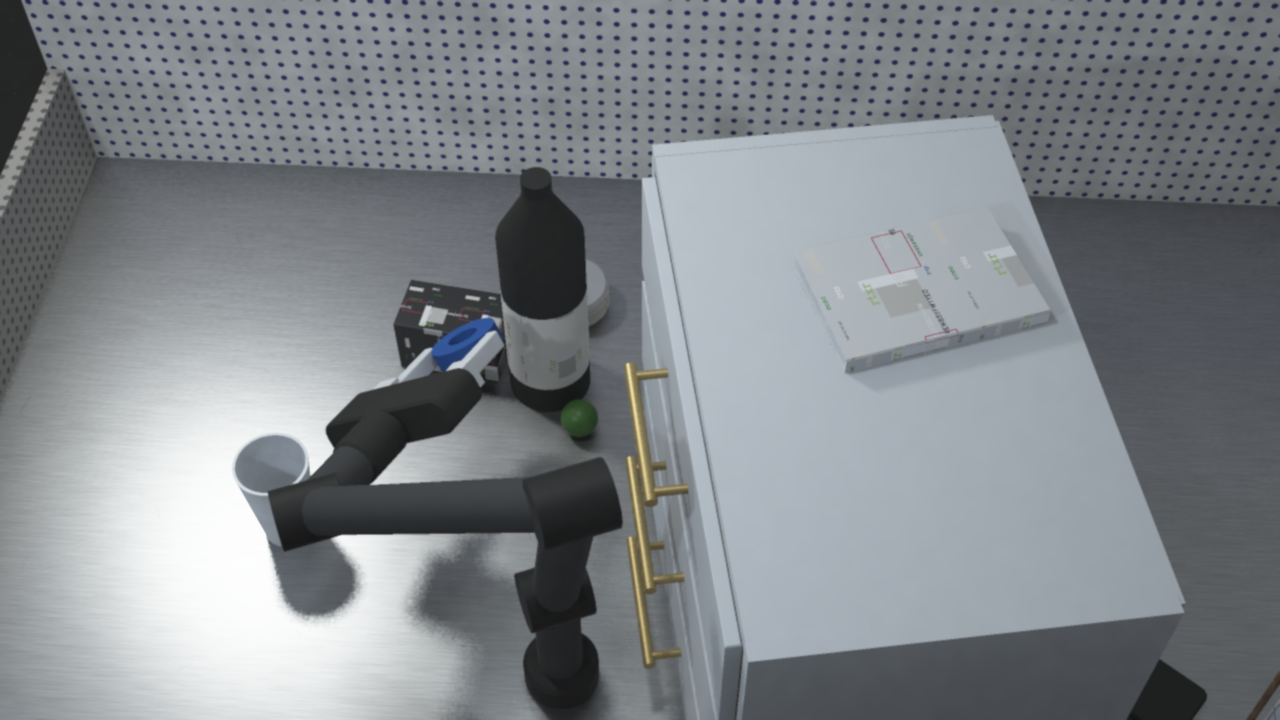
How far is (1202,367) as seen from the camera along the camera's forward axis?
5.697ft

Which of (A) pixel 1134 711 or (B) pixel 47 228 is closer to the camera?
(A) pixel 1134 711

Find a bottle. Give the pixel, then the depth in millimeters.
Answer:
(544, 296), 1549 millimeters

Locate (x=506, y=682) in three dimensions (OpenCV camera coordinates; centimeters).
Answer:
(-12.7, 30.8, 149.9)

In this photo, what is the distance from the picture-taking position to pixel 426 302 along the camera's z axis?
5.569 feet

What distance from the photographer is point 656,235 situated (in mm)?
1315

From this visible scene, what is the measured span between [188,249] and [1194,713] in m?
1.206

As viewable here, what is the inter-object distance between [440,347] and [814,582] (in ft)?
1.955

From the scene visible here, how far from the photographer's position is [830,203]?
1.315 meters

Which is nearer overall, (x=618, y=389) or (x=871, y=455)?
(x=871, y=455)

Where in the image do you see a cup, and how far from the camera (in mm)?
(269, 472), 1578 mm

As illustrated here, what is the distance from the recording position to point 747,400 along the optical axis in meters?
1.187

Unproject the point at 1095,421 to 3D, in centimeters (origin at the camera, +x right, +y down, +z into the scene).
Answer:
(34.0, 4.6, 117.4)

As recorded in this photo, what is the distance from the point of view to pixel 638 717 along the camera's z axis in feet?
4.843

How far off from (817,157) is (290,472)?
0.625m

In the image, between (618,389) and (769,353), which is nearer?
(769,353)

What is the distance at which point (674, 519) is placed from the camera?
136.8 centimetres

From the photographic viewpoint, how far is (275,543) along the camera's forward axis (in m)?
1.591

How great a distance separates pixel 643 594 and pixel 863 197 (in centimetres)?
42.7
